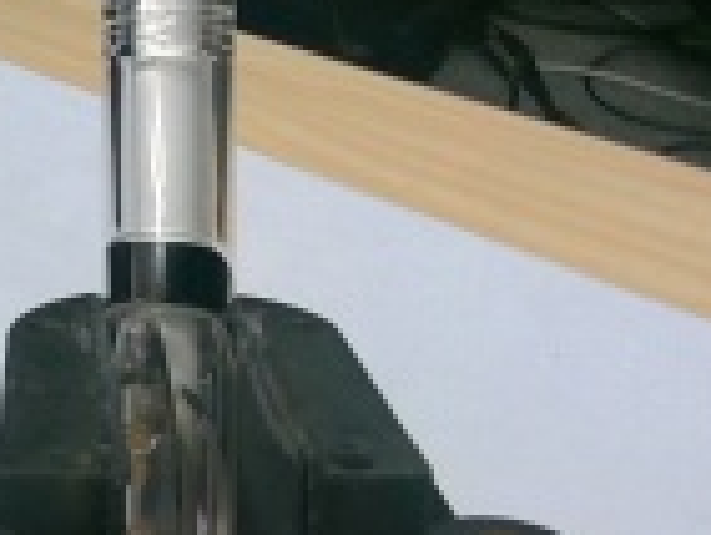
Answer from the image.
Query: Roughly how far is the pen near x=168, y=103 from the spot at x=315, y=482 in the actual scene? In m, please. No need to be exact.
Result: 0.04
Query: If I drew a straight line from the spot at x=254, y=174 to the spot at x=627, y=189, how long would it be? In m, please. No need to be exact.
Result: 0.12
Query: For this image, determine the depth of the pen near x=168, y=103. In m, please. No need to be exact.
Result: 0.10
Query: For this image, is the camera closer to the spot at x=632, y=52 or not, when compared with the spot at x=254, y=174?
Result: No.
